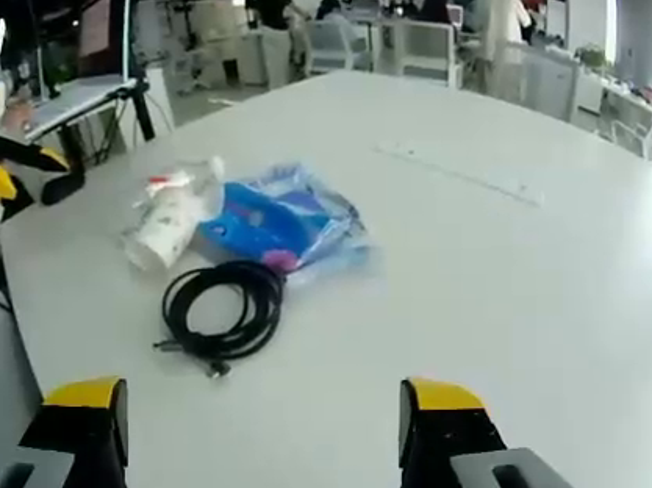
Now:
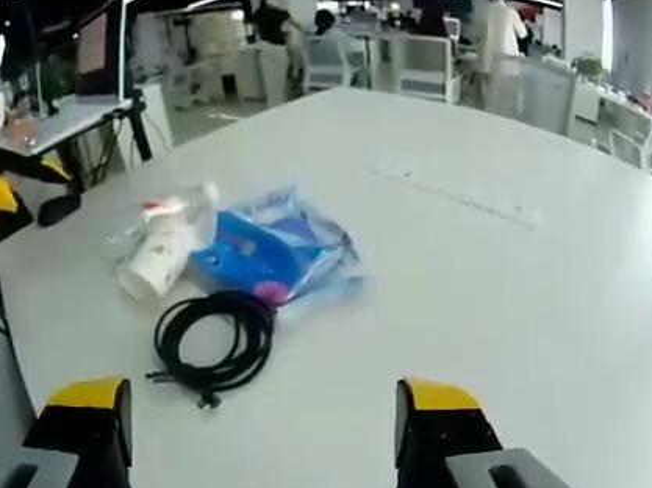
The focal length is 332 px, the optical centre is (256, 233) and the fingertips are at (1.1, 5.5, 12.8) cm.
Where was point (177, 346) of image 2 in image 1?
[185, 315]
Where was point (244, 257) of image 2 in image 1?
[253, 227]
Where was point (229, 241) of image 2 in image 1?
[236, 212]
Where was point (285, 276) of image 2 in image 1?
[293, 244]
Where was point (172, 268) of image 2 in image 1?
[179, 239]
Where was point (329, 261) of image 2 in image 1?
[337, 231]
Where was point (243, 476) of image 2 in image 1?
[252, 447]
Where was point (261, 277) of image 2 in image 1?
[270, 246]
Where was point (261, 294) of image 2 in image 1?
[270, 263]
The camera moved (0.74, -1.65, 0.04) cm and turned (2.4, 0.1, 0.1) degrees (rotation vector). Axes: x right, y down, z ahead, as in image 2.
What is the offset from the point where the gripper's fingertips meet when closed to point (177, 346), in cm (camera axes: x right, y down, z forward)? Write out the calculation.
In image 1: (185, 315)
Lens distortion: too large to triangulate
Depth by eye ≈ 28.2 cm
Right of the camera ≈ -7.2 cm
Down from the camera ≈ 10.2 cm
Offset = (right, down, depth) - fingertips = (-7.2, 10.2, 28.2) - (1.1, 5.5, 12.8) = (-8.3, 4.7, 15.4) cm
Would the fingertips close on that exact spot? no
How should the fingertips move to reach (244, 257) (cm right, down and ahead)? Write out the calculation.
In image 1: (253, 227)
Lens distortion: small
With the camera's turn undone = (253, 227) rotated by (-2.4, -0.1, -0.1) degrees = (252, 241)
Disparity in y = 241 - 257 = -16 px
Pixels from centre = 241 - 233 = 8 px
Depth = (focal length × move down - pixels from centre × move ahead) / disparity = (332 × (-1.65) - 8 × 0.04) / (-16) = (-547.8 - 0.32) / (-16) = -548.12 / (-16) = 34.3 cm
Right of the camera = (x - centre x) × depth / focal length = (244 - 256) × 34.3 / 332 = -1.2 cm
Down from the camera = (y - centre y) × depth / focal length = (257 - 233) × 34.3 / 332 = 2.5 cm
Offset = (right, down, depth) - fingertips = (-1.2, 2.5, 34.3) - (1.1, 5.5, 12.8) = (-2.3, -3.0, 21.5) cm
Would the fingertips close on that exact spot? no
